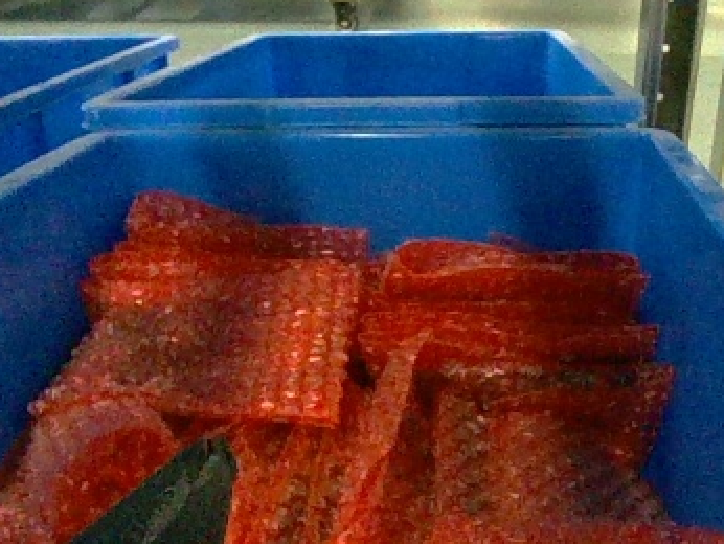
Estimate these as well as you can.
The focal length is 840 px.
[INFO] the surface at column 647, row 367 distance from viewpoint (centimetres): 40
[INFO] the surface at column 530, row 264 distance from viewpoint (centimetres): 42
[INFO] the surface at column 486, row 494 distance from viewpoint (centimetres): 33
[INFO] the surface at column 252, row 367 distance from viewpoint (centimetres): 39
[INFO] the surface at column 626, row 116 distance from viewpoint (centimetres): 51
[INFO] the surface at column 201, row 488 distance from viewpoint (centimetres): 9
